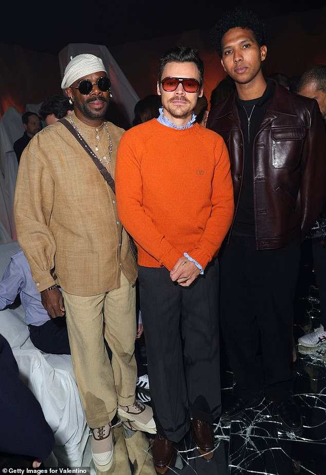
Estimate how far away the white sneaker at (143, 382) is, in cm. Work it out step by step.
Edge pixels: (145, 374), (145, 389)
Physical size across the view ≈ 10.7 cm
Size in the image = 389 − 374 = 15 px
Focal length ≈ 400 px
Depth = focal length × physical size / size in the image = 400 × 10.7 / 15 = 285.3 cm
